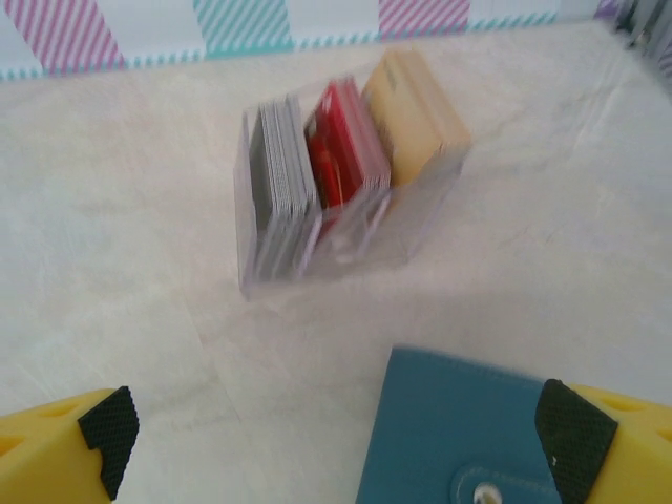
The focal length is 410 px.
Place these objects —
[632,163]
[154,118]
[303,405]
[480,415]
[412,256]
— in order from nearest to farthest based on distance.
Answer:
[480,415]
[303,405]
[412,256]
[632,163]
[154,118]

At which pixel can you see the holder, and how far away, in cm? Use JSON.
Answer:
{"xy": [352, 240], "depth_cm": 21.9}

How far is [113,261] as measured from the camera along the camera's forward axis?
25.4 centimetres

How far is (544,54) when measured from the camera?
13.72 inches

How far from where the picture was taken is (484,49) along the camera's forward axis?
35.9 cm

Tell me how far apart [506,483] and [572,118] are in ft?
0.845

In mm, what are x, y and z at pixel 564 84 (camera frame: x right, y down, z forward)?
(184, -133, 322)

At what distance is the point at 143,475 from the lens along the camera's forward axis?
7.10 inches

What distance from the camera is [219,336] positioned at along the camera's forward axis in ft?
0.713

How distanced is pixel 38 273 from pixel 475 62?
14.30 inches

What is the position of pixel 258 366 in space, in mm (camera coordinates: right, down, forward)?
(-36, 57, 206)

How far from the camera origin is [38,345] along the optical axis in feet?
0.732

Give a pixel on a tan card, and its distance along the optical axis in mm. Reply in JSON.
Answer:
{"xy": [415, 114], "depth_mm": 192}

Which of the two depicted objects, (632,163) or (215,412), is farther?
(632,163)

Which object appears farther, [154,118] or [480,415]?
[154,118]

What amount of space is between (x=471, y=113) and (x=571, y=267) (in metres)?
0.143

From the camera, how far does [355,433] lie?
0.183m

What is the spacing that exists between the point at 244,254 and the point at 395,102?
0.112m

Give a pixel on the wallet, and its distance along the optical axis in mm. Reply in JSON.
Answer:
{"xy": [462, 431], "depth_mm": 169}

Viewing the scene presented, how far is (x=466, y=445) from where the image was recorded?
0.166 meters
